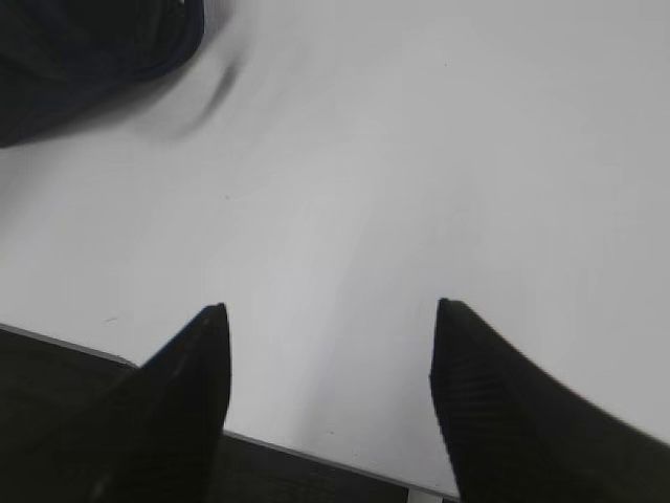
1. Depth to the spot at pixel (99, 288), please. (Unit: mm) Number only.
357
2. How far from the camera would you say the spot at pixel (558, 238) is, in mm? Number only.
400
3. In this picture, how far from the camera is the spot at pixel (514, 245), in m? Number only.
0.394
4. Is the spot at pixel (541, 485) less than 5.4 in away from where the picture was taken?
Yep
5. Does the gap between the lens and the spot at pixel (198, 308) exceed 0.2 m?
Yep
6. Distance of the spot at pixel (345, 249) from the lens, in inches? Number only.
15.1
